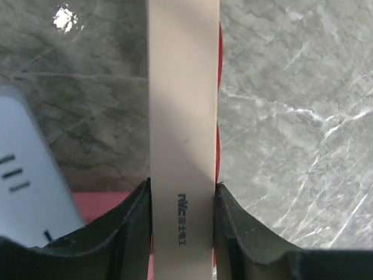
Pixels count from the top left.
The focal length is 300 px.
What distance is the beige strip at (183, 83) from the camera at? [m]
It's 0.116 meters away.
